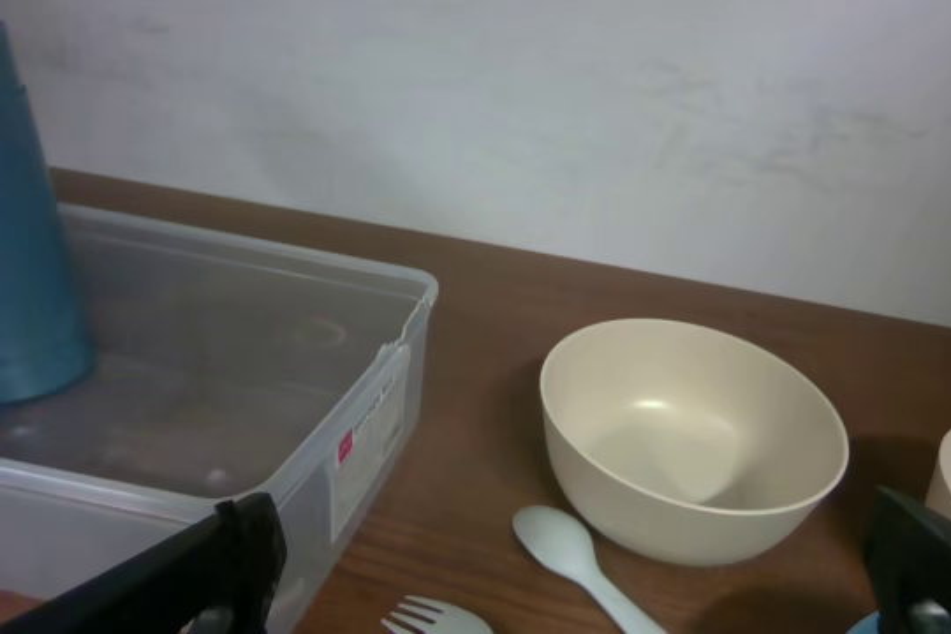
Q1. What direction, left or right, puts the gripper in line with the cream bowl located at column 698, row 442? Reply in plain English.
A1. In the photo, the cream bowl located at column 698, row 442 is found to the right of the gripper.

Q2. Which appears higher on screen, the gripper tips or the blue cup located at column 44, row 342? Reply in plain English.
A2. In the camera image, the blue cup located at column 44, row 342 appears higher than the gripper tips.

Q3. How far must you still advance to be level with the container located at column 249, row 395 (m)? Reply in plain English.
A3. Counting only the direction the gripper points, the container located at column 249, row 395 is ahead of the jaw tips by 0.238 metres.

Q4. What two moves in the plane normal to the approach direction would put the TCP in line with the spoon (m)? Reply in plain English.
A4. The end effector points straight at the spoon after shifting 0.003 metres left and 0.154 metres down.

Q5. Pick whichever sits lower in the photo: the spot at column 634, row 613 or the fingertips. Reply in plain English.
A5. In the photo, the spot at column 634, row 613 appears lower than the fingertips.

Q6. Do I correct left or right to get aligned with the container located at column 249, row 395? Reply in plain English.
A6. The side of the gripper that the container located at column 249, row 395 is on is the left.

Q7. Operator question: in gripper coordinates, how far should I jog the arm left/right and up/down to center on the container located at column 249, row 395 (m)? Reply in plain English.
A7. Aligning the claw with the container located at column 249, row 395 in the gripper's frame takes 0.201 metres left and 0.128 metres down.

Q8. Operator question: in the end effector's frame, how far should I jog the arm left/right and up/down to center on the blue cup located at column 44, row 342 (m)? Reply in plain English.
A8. To line the gripper up with the blue cup located at column 44, row 342 in its own frame, it should move 0.306 metres left and 0.083 metres down.

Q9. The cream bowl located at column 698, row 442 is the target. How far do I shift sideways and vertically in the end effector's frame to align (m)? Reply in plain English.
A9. The sideways and vertical offset from the gripper's axis to the cream bowl located at column 698, row 442 is 0.091 metres right and 0.163 metres down.

